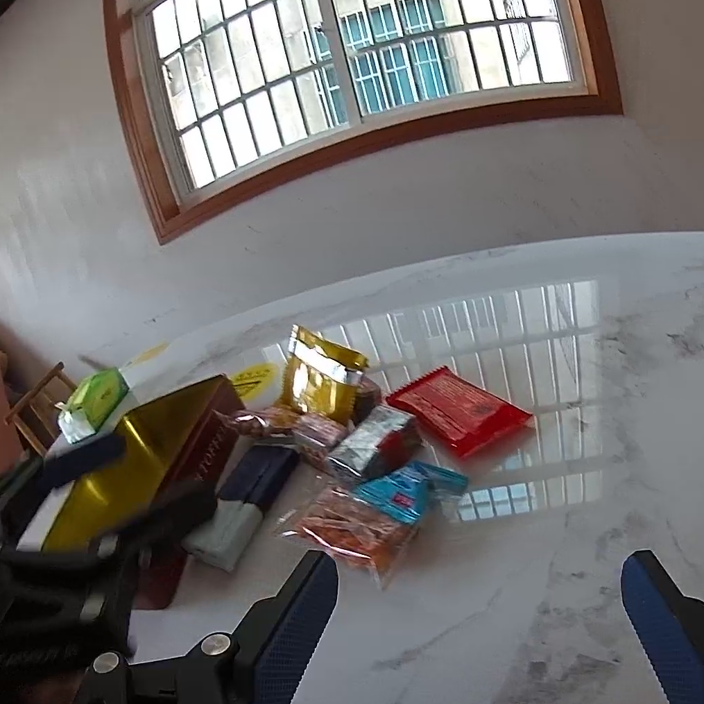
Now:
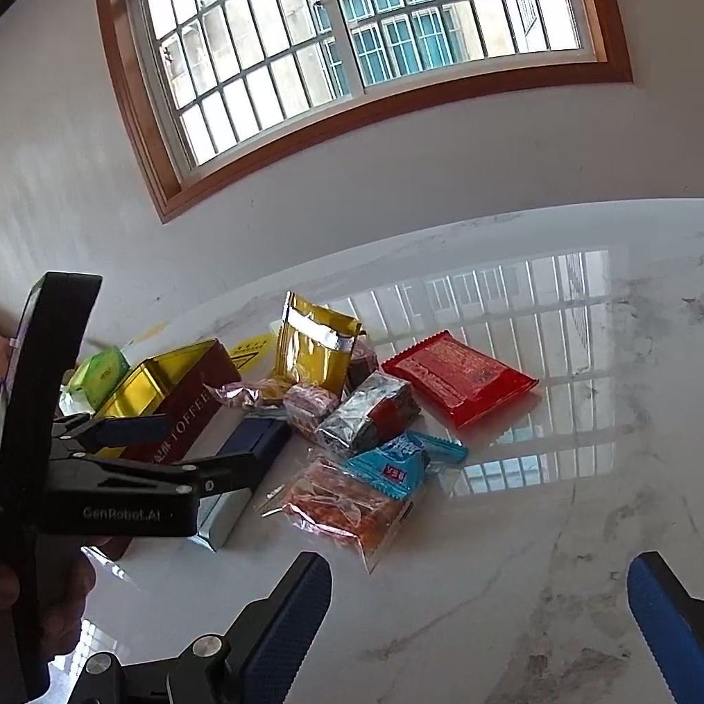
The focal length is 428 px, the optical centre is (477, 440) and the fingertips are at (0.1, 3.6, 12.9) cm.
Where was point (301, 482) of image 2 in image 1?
[313, 507]
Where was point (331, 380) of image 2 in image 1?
[338, 412]
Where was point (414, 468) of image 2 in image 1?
[421, 495]
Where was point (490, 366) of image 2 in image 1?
[488, 401]
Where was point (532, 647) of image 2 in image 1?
[532, 655]
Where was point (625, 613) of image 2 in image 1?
[616, 621]
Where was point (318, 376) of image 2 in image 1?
[325, 407]
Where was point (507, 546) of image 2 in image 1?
[507, 566]
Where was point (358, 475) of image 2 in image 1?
[368, 501]
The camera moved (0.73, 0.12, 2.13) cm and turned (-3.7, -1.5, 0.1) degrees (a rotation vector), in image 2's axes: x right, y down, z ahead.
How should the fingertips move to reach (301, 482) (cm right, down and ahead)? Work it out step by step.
Match in image 1: (313, 507)
Lens distortion: small
With the camera's turn undone = (313, 507) rotated by (3.7, 1.5, -0.1) degrees = (327, 479)
Shift in x = 327 − 301 = 26 px
Pixels from centre = 327 − 477 = -150 px
Depth = (focal length × move right − pixels from centre × move ahead) ÷ shift = (428 × 0.73 − (-150) × 2.13) ÷ 26 = (312.44 − (-319.5)) ÷ 26 = 631.94 ÷ 26 = 24.3 cm
Right of the camera ≈ -10.7 cm
Down from the camera ≈ 2.5 cm
Offset = (right, down, depth) − fingertips = (-10.7, 2.5, 24.3) − (0.1, 3.6, 12.9) = (-10.8, -1.1, 11.4) cm
If I closed now, would that point be between the fingertips? no
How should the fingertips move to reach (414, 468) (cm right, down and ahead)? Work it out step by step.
Match in image 1: (421, 495)
Lens distortion: small
With the camera's turn undone = (421, 495) rotated by (3.7, 1.5, -0.1) degrees = (433, 467)
Shift in x = 433 − 414 = 19 px
Pixels from centre = 433 − 477 = -44 px
Depth = (focal length × move right − pixels from centre × move ahead) ÷ shift = (428 × 0.73 − (-44) × 2.13) ÷ 19 = (312.44 − (-93.72)) ÷ 19 = 406.16 ÷ 19 = 21.4 cm
Right of the camera = (x − centre x) × depth ÷ focal length = (414 − 477) × 21.4 ÷ 428 = -3.1 cm
Down from the camera = (y − centre y) × depth ÷ focal length = (468 − 440) × 21.4 ÷ 428 = 1.4 cm
Offset = (right, down, depth) − fingertips = (-3.1, 1.4, 21.4) − (0.1, 3.6, 12.9) = (-3.2, -2.2, 8.5) cm
If I closed now, would that point be between the fingertips? no
